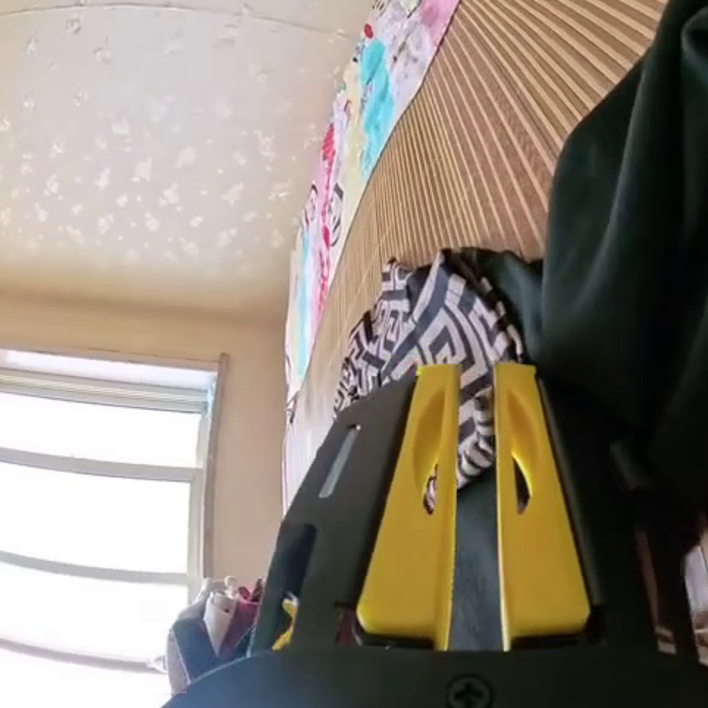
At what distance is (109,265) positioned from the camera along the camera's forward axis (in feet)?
5.775

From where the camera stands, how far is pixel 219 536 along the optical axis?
1.531 metres

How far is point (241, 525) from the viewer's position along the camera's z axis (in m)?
1.570

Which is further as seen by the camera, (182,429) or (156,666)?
(182,429)

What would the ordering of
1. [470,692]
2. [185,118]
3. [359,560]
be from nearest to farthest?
[470,692] < [359,560] < [185,118]

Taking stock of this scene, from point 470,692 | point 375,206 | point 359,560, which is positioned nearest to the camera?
point 470,692

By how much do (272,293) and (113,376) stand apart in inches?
36.43

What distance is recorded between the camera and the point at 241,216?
5.175 feet

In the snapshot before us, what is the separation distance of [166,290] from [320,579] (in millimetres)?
2080

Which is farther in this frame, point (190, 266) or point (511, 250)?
point (190, 266)

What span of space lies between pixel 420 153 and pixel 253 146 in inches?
45.94

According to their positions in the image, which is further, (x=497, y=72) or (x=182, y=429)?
(x=182, y=429)

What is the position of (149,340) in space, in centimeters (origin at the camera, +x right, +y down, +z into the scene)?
(-101.0, -7.6, 193.9)

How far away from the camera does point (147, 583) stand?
5.129 ft

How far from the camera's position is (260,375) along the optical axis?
1945mm

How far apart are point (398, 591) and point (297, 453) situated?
962mm

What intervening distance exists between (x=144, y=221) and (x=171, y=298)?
1.550 ft

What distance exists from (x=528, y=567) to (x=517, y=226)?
178 mm

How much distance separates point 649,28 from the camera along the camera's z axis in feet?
0.346

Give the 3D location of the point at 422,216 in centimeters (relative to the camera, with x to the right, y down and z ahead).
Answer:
(5.3, -11.4, 32.7)

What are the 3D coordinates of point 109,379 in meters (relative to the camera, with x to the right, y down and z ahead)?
(-1.272, 0.111, 1.979)

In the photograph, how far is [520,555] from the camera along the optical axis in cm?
6.2

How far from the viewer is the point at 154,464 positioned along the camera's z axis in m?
1.879
